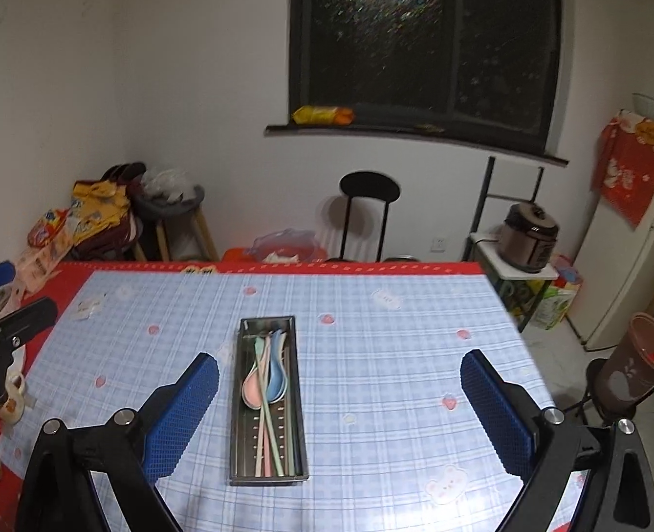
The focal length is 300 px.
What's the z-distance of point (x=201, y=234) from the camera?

4.4 ft

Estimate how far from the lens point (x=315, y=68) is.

3.7 ft

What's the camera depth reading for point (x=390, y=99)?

4.0 ft

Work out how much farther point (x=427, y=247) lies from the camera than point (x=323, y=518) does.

4.2 ft

